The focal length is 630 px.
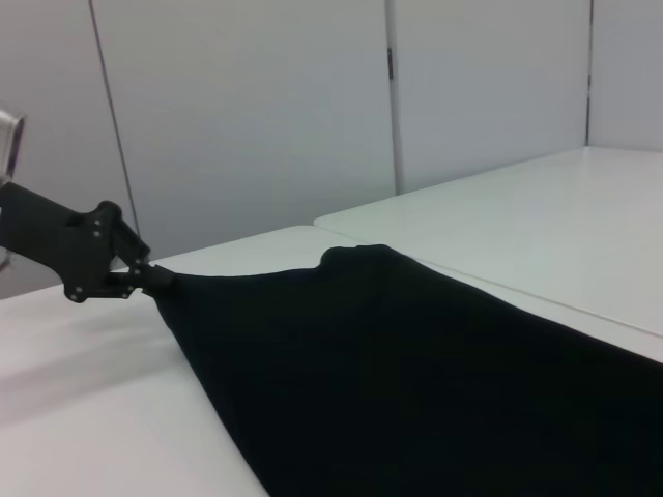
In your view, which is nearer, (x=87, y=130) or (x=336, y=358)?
(x=336, y=358)

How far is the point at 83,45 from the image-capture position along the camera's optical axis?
746 millimetres

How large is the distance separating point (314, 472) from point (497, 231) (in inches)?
17.80

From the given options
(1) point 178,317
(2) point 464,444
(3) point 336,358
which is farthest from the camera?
(1) point 178,317

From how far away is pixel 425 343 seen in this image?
0.47 metres

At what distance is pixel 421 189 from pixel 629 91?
385 mm

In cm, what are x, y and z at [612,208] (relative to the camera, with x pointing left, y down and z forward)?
(-33.2, -5.0, 76.3)

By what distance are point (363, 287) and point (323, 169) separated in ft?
1.19

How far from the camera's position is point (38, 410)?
444 millimetres

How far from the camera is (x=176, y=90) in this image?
2.619 feet

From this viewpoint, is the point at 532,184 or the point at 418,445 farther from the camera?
the point at 532,184

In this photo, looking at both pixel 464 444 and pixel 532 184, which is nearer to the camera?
pixel 464 444

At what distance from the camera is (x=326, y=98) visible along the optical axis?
882 mm

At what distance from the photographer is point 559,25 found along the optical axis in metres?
1.02

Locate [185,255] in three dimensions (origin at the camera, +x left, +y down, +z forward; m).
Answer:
(0.183, 0.006, 0.760)

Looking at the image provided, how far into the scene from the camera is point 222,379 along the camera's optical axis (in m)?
0.45

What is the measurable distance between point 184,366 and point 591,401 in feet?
0.94

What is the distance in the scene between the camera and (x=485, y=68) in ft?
3.22

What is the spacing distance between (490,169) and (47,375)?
2.499 feet

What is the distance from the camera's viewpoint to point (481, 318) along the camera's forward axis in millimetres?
506

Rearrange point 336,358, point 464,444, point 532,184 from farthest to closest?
1. point 532,184
2. point 336,358
3. point 464,444

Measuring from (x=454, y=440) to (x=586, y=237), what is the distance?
38.9 centimetres

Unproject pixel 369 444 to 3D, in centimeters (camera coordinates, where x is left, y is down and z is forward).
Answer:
(-1.8, 11.1, 36.0)
